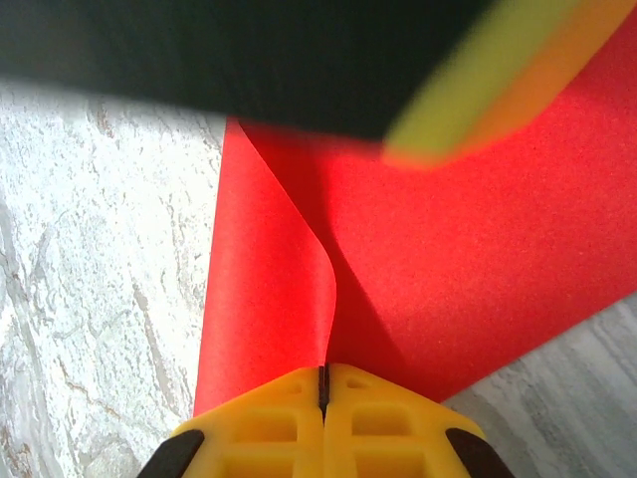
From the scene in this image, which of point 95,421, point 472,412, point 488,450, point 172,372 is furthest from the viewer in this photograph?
point 95,421

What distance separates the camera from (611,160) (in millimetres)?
67

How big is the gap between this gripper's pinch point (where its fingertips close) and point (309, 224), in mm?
40

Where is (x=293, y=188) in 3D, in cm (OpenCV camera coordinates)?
(-0.7, -1.3, 10.1)

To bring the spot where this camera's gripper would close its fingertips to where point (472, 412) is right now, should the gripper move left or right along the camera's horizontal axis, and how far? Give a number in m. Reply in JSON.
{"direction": "right", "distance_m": 0.031}

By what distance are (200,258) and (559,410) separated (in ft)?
0.328

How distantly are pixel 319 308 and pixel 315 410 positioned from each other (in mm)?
29

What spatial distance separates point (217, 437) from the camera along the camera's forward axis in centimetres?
6.2

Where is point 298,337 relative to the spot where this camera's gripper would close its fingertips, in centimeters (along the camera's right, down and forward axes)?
(-0.7, -1.1, 0.4)

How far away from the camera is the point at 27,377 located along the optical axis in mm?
177

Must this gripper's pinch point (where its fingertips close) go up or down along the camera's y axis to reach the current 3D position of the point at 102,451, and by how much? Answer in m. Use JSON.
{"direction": "down", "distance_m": 0.045}

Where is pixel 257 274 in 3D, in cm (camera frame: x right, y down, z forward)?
(-1.7, 0.9, 10.3)

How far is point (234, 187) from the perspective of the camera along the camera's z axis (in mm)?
110

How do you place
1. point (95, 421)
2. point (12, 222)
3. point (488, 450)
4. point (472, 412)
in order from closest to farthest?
1. point (488, 450)
2. point (472, 412)
3. point (95, 421)
4. point (12, 222)

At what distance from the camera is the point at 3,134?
19.6 centimetres

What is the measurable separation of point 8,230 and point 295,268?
0.573ft

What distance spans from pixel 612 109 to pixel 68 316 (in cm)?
19.0

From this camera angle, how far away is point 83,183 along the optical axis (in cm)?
15.8

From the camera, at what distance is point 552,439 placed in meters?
0.073

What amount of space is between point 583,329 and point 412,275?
0.033 meters

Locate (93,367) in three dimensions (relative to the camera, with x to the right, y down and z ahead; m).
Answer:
(-0.089, 0.050, 0.150)

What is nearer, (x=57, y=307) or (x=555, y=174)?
(x=555, y=174)

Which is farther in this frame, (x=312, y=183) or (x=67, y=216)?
(x=67, y=216)

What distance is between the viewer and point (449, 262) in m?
0.081

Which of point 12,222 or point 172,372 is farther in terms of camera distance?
point 12,222

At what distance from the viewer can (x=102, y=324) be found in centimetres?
14.8

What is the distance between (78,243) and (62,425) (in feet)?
0.251
